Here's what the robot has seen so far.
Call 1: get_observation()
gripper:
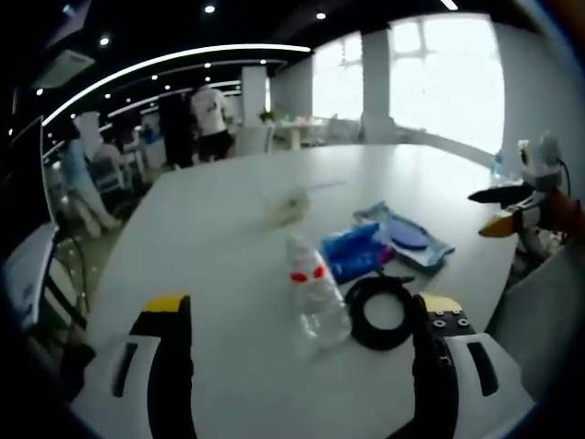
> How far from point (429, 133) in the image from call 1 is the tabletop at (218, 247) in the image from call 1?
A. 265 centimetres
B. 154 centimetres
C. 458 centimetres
A. 265 centimetres
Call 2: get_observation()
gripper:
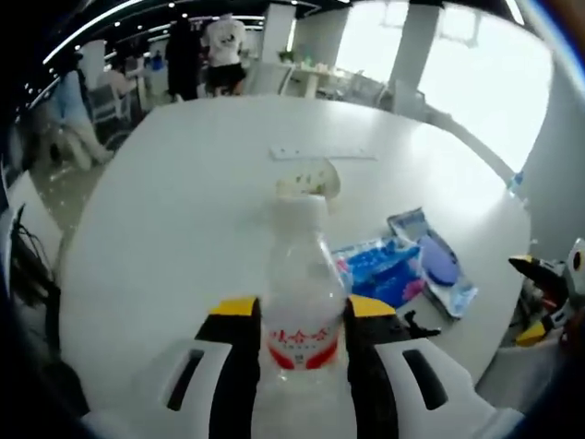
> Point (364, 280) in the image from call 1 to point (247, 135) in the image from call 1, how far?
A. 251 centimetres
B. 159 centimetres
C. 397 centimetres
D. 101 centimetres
B. 159 centimetres
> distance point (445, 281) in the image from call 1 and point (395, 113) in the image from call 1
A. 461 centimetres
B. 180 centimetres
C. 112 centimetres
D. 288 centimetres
D. 288 centimetres
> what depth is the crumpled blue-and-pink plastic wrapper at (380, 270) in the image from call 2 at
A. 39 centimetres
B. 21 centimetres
B. 21 centimetres
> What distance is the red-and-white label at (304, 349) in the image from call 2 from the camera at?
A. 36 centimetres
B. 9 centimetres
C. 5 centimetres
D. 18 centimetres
B. 9 centimetres
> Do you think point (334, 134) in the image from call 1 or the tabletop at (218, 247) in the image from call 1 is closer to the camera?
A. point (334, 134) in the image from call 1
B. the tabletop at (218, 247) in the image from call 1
B. the tabletop at (218, 247) in the image from call 1
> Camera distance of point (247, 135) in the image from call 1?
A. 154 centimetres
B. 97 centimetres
A. 154 centimetres
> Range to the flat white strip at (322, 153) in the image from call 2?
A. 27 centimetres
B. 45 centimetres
B. 45 centimetres
